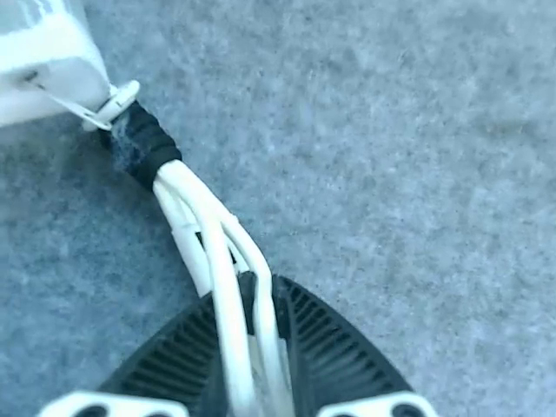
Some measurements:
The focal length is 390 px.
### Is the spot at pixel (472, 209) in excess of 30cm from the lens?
No

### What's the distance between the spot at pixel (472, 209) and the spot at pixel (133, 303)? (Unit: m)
Approximately 0.127m

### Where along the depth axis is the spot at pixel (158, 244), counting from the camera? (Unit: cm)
Approximately 13.6cm

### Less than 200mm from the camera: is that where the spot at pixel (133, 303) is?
Yes

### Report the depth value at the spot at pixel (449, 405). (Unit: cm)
Approximately 13.8cm

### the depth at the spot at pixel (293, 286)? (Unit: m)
Approximately 0.117m

